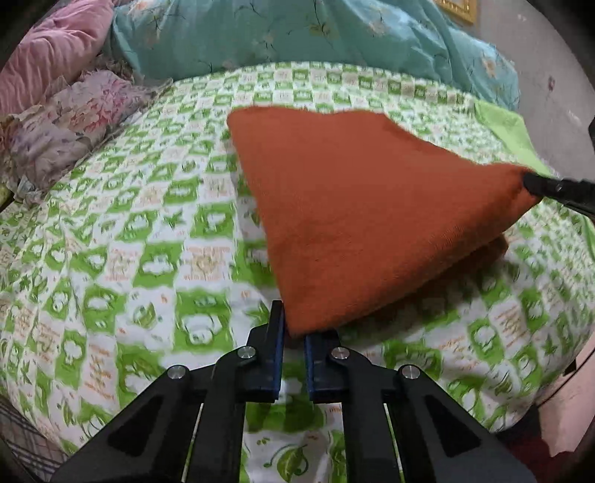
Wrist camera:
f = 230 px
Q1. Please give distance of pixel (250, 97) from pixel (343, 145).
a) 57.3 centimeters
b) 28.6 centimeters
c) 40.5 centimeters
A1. b) 28.6 centimeters

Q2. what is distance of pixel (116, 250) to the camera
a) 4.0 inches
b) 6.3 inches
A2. b) 6.3 inches

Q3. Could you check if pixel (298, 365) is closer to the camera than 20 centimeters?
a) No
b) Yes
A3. b) Yes

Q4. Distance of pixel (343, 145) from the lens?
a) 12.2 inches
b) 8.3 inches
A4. b) 8.3 inches

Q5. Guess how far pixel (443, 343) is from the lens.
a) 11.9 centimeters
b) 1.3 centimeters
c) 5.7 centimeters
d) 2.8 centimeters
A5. a) 11.9 centimeters

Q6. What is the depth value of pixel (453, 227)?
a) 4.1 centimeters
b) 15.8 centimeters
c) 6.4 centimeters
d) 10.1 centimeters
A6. d) 10.1 centimeters

